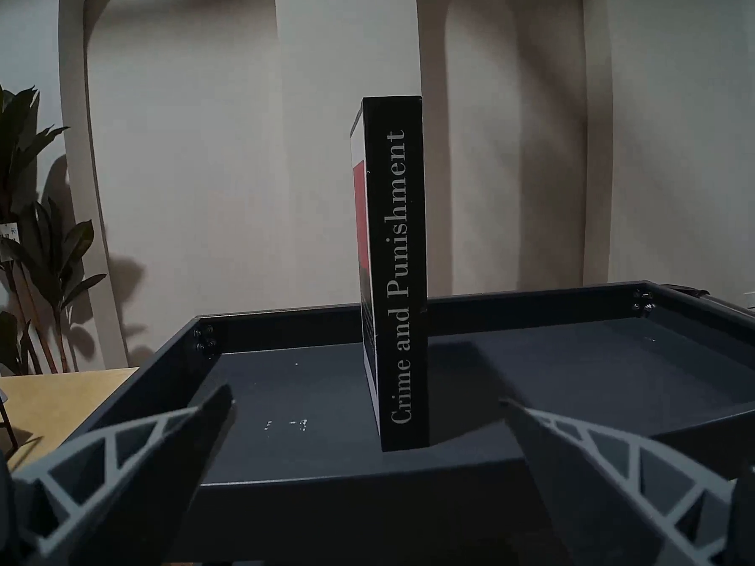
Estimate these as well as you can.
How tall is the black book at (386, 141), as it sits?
26.2 cm
